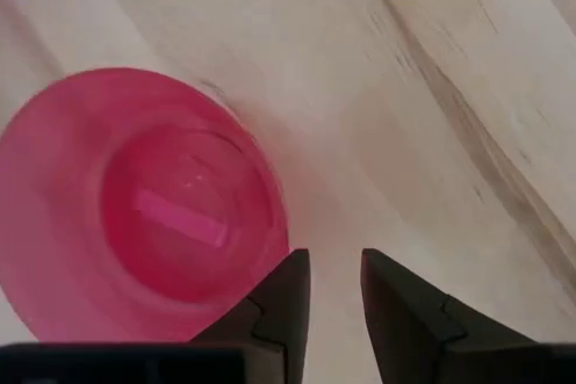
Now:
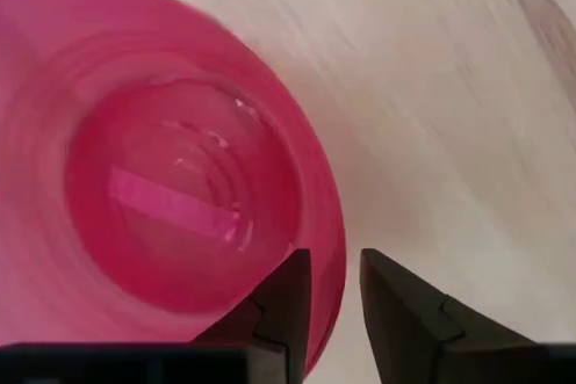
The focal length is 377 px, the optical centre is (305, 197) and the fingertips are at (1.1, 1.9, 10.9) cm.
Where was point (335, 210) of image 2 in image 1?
[283, 222]
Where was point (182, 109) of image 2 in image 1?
[188, 148]
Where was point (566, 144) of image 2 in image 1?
[464, 179]
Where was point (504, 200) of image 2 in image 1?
[422, 218]
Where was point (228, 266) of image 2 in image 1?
[220, 263]
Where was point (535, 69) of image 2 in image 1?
[439, 125]
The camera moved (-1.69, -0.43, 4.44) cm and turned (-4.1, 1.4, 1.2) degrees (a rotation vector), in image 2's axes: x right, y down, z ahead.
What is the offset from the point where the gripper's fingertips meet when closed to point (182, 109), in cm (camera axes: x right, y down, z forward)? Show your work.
In image 1: (188, 148)
Lens distortion: small, but the shift is too small to rely on once the turn is undone
Depth ≈ 12.2 cm
Right of the camera = (x − centre x) × depth ÷ focal length = (182 − 305) × 12.2 ÷ 377 = -4.0 cm
Down from the camera = (y − centre y) × depth ÷ focal length = (109 − 197) × 12.2 ÷ 377 = -2.8 cm
Offset = (right, down, depth) − fingertips = (-4.0, -2.8, 12.2) − (1.1, 1.9, 10.9) = (-5.1, -4.7, 1.3) cm
Between the fingers? no
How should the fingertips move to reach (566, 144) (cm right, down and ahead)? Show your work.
In image 1: (464, 179)
Lens distortion: small
Without the rotation = (464, 179) rotated by (4.1, -1.4, -1.2) degrees = (454, 149)
Shift in x = 454 − 566 = -112 px
Pixels from centre = 454 − 305 = 149 px
Depth = (focal length × move right − pixels from centre × move ahead) ÷ shift = (377 × (-1.69) − 149 × 4.44) ÷ (-112) = (-637.13 − 661.56) ÷ (-112) = -1298.69 ÷ (-112) = 11.6 cm
Right of the camera = (x − centre x) × depth ÷ focal length = (566 − 305) × 11.6 ÷ 377 = 8.0 cm
Down from the camera = (y − centre y) × depth ÷ focal length = (144 − 197) × 11.6 ÷ 377 = -1.6 cm
Offset = (right, down, depth) − fingertips = (8.0, -1.6, 11.6) − (1.1, 1.9, 10.9) = (6.9, -3.5, 0.7) cm
Between the fingers? no
